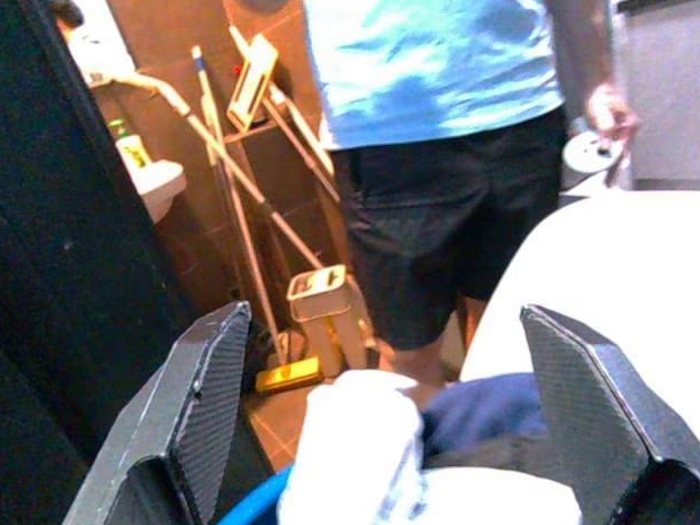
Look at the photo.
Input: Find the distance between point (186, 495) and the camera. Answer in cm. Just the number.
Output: 7.4
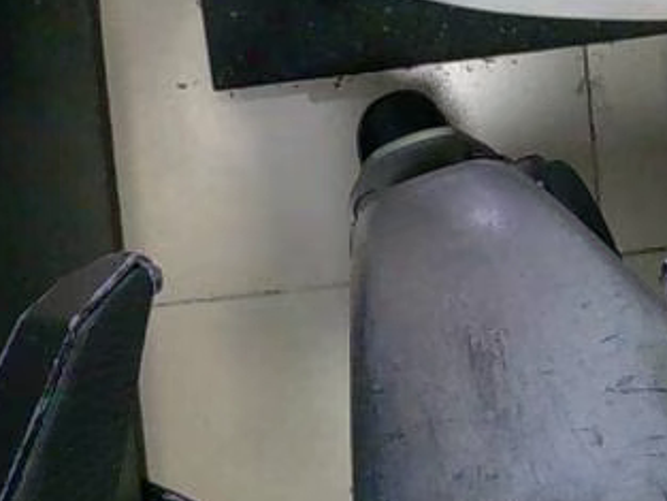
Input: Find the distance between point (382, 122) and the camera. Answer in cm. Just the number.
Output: 58.9
